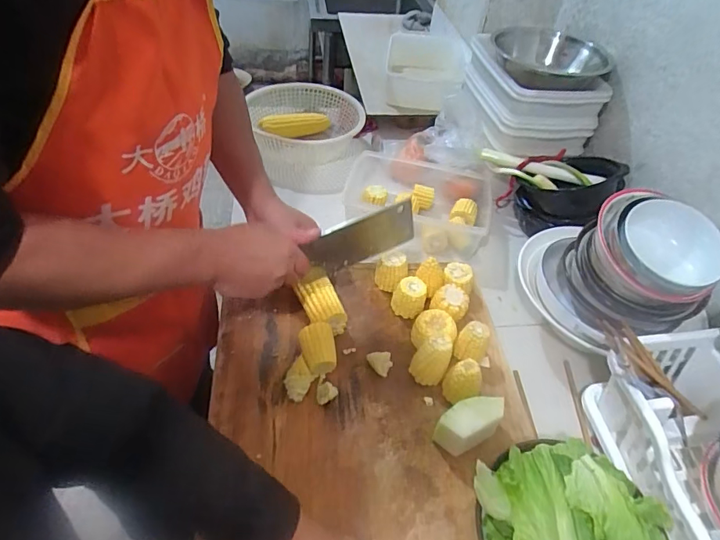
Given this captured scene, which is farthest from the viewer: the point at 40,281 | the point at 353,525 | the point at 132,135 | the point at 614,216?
the point at 614,216

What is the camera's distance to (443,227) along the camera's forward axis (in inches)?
35.86

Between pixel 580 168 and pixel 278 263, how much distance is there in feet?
2.28

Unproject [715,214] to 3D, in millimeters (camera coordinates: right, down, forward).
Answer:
(586, -93, 755)

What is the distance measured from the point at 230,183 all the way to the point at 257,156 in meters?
0.07

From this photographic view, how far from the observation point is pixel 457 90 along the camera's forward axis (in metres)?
1.16

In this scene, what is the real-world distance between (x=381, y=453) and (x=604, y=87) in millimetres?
814

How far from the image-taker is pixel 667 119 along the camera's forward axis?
808 millimetres

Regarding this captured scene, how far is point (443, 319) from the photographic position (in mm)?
745

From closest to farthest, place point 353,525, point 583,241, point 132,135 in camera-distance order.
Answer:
point 132,135, point 353,525, point 583,241

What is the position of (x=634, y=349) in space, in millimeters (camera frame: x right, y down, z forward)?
(366, 105, 623)

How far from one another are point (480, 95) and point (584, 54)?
227 mm

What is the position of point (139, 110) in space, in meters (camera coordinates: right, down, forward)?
(-0.225, -0.164, 0.464)

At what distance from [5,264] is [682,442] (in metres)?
0.83

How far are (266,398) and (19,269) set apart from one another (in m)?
0.37

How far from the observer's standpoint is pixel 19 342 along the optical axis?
31.3cm

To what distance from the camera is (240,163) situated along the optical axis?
802 millimetres

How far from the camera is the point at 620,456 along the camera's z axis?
0.66 meters

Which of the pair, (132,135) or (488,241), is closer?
(132,135)

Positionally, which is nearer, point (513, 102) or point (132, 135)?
point (132, 135)

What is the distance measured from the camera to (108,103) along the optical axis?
439 mm

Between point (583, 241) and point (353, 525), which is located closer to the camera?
point (353, 525)

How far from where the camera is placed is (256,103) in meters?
1.35
